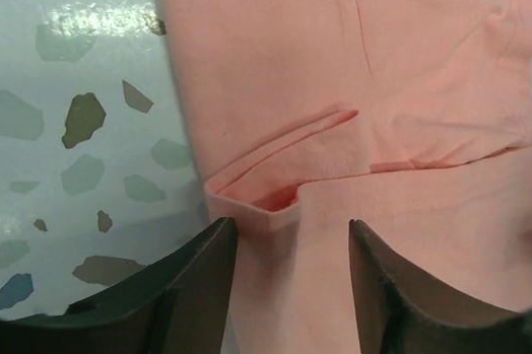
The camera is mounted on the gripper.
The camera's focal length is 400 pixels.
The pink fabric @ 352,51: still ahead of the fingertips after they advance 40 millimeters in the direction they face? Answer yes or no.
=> yes
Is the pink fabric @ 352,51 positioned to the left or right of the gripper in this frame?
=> right
